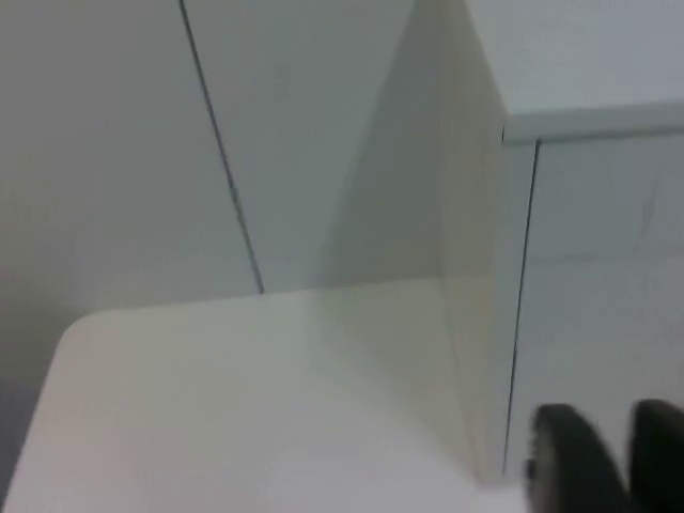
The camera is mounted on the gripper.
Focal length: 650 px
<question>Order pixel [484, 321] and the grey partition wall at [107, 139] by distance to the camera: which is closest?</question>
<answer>pixel [484, 321]</answer>
